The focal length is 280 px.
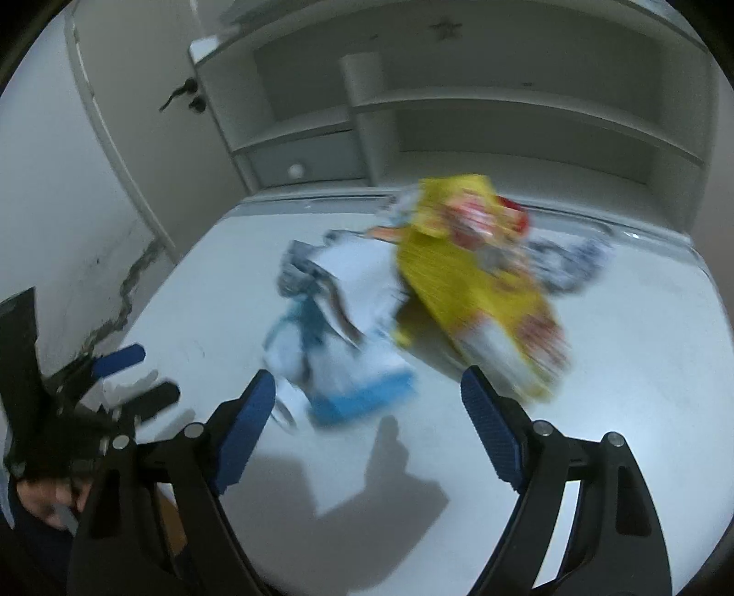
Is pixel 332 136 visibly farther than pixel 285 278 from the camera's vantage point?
Yes

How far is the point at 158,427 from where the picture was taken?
0.217 m

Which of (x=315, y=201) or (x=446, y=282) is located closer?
(x=446, y=282)

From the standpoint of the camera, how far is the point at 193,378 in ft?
0.819

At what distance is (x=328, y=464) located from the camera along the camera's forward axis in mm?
173

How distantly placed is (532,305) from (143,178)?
143.1 centimetres

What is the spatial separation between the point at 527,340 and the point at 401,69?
0.425 m

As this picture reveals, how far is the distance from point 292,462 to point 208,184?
0.877 metres

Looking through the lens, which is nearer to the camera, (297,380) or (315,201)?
(297,380)

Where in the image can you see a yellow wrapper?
(477, 284)

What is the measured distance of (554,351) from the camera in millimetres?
153

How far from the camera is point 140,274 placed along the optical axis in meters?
1.136

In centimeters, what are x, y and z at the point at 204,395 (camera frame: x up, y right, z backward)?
(-9.2, -16.2, -23.4)

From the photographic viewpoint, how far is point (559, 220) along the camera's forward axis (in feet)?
0.872

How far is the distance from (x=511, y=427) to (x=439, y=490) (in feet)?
0.352

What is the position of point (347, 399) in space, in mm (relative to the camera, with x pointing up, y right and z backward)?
(-62, -14, -174)

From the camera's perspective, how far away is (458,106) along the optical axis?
9.51 inches

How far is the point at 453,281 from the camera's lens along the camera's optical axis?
16.9cm
